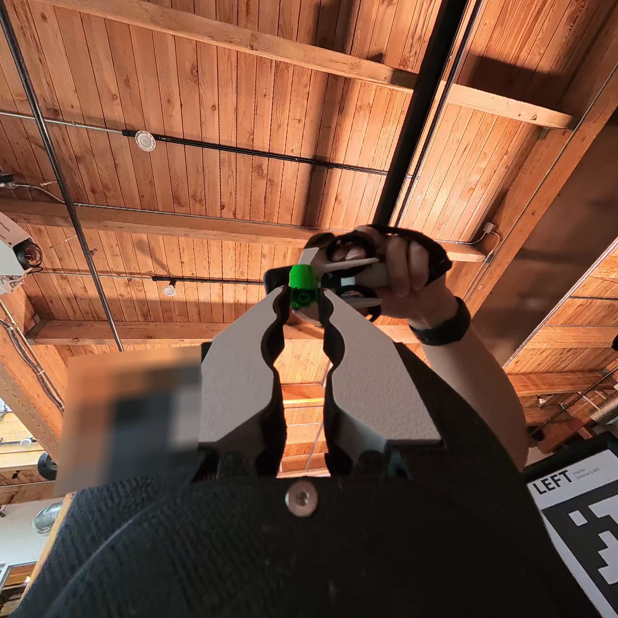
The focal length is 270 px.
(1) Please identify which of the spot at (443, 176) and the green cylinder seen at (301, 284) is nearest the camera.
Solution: the green cylinder seen at (301, 284)
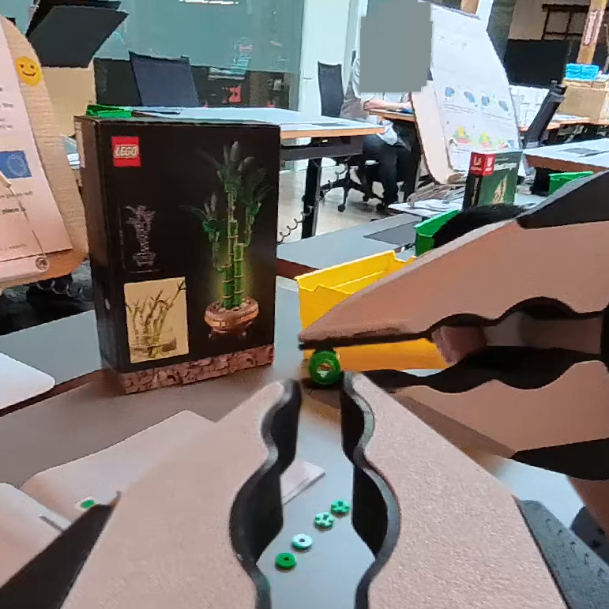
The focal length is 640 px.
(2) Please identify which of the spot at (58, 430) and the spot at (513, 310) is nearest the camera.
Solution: the spot at (513, 310)
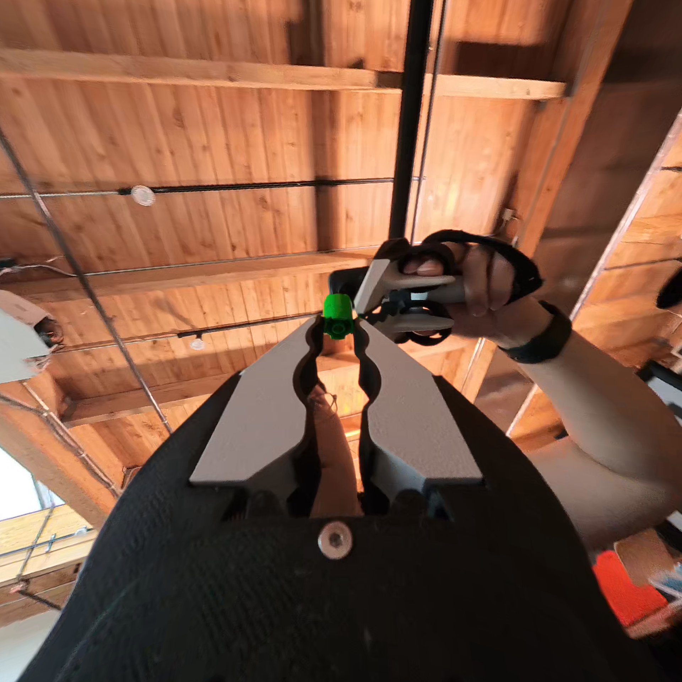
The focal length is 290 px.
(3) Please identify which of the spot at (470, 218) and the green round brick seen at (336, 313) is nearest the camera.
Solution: the green round brick seen at (336, 313)
